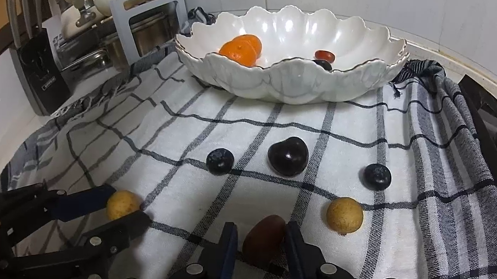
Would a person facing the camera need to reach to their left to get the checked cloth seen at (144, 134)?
no
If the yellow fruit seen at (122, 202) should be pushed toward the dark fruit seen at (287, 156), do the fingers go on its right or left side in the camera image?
left
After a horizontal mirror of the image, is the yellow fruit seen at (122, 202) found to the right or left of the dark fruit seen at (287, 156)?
right
